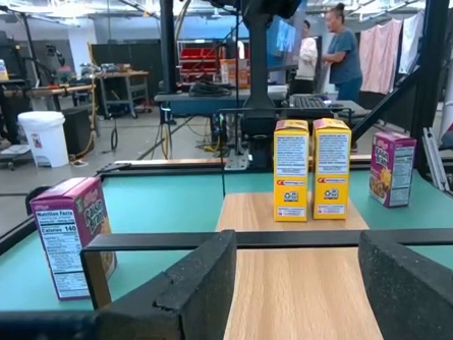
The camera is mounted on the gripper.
Q1. How far do the fingertips need to slide left or right to match up with the pink box at (x=69, y=210) (inches)?
A1. Something like 8.4 inches to the left.

Q2. If the end effector travels 5.2 inches straight along where it's pointed, does it stop short of the yellow cereal box at (x=291, y=130)?
A2. Yes.

Q3. Along the approach vector, what's the offset from the TCP to the pink box at (x=69, y=210) (inches)?
A3. That'd be 8.2 inches.

